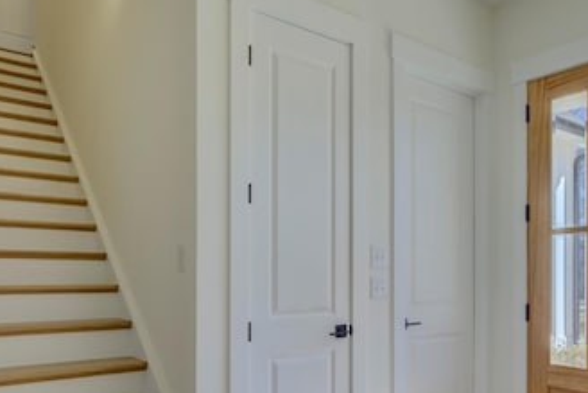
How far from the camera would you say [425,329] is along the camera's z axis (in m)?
3.29

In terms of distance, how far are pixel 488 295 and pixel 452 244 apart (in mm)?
454

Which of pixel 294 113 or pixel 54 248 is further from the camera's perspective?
pixel 54 248

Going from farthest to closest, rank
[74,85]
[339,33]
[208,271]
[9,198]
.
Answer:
[74,85], [9,198], [339,33], [208,271]

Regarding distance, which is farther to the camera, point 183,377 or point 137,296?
point 137,296

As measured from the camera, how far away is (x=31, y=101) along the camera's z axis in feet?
16.1

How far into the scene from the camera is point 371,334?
2.93m

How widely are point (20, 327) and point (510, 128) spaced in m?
3.12

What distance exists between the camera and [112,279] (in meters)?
3.37

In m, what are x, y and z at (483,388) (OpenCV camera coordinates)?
(1.31, 1.33, 3.45)

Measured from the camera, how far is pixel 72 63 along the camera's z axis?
4.46 metres

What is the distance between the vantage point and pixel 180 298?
2.56 meters

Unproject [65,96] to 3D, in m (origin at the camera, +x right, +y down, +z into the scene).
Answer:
(-1.77, -0.75, 4.67)

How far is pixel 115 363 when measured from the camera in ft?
9.11

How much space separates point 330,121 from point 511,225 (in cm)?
147

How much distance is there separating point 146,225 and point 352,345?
127 centimetres

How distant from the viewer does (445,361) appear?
336 cm

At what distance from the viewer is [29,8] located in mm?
7115

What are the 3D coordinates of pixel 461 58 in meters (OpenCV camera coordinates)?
(1.13, -0.90, 3.59)

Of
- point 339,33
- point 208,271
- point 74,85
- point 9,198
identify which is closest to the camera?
point 208,271

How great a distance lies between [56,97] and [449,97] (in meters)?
3.27

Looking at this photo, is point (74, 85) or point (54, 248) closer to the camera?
point (54, 248)

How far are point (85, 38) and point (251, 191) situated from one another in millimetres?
2237
